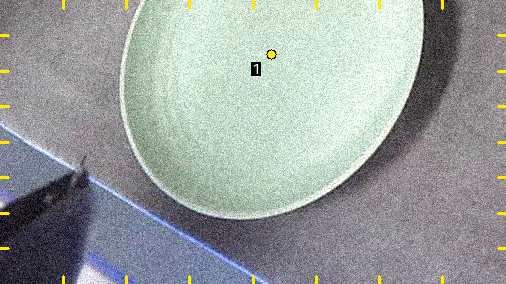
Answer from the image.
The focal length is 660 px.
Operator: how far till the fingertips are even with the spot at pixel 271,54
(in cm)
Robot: 25.6 cm
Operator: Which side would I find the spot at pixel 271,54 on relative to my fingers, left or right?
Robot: Left
